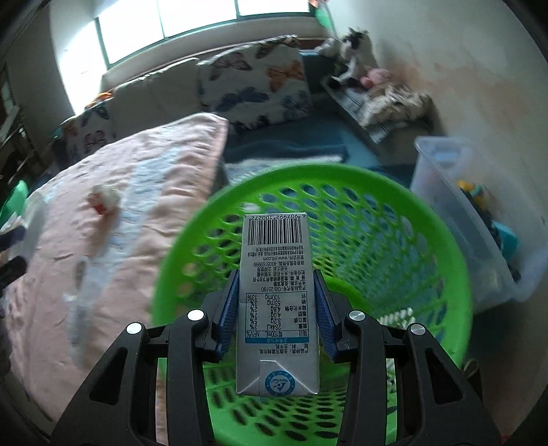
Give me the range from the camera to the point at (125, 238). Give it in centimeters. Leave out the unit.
23.3
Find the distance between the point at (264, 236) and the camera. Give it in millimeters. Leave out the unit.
123
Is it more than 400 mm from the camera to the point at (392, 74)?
Yes
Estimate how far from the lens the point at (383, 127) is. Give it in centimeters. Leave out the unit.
65.6
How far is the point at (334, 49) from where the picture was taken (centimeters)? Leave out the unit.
86.1
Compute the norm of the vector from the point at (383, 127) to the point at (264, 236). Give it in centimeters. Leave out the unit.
75.8
